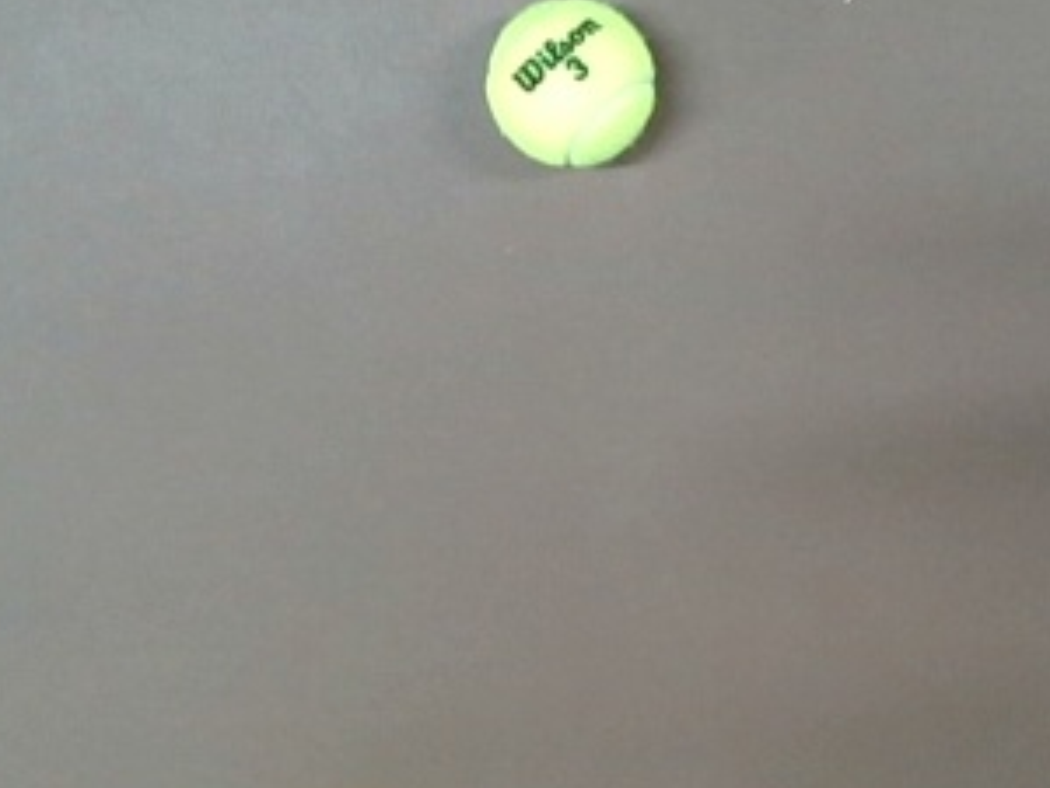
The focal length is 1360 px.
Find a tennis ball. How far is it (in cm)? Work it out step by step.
Position in the image: (575, 64)
Endpoints: (488, 82), (652, 82)
Size in pixels = 652 - 488 = 164 px
Physical size: about 6.6 cm
Depth = focal length * physical size / size in pixels = 1360 * 6.6 / 164 = 54.7 cm
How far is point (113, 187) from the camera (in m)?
0.608
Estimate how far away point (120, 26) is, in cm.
59.4
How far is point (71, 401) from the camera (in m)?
0.628
